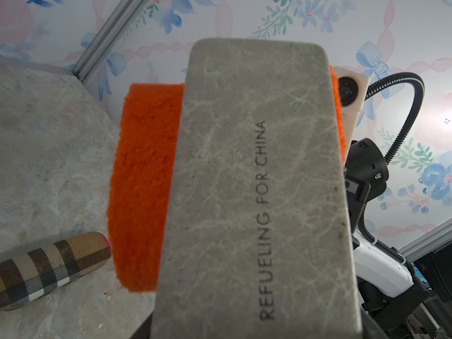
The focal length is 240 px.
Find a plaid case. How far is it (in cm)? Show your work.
Pixel: (26, 277)
Endpoints: (37, 248), (56, 288)
Size in pixels = √((56 − 37)² + (288 − 248)²) = 44 px
Physical size ≈ 6.0 cm
Depth = focal length × physical size ÷ size in pixels = 240 × 6.0 ÷ 44 = 32.7 cm
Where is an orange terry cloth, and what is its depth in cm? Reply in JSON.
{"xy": [152, 106], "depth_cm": 11.4}
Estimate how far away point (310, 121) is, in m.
0.096
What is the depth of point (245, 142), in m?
0.091
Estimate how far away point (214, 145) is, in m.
0.090
